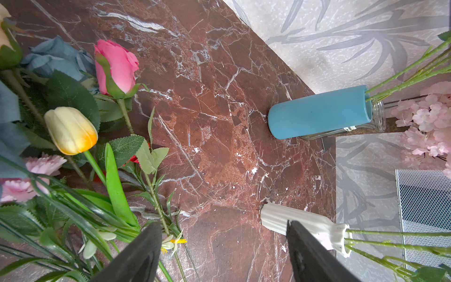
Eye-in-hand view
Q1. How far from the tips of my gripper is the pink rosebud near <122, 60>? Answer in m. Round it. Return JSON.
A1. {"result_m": 0.20}

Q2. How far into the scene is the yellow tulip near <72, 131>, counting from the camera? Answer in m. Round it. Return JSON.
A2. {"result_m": 0.15}

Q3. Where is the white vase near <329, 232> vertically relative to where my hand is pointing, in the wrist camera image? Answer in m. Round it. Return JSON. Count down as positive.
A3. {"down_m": 0.19}

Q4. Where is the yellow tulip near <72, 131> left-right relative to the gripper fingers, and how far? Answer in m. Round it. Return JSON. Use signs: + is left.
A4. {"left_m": 0.14}

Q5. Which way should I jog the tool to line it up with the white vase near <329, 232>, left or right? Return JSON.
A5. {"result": "right"}

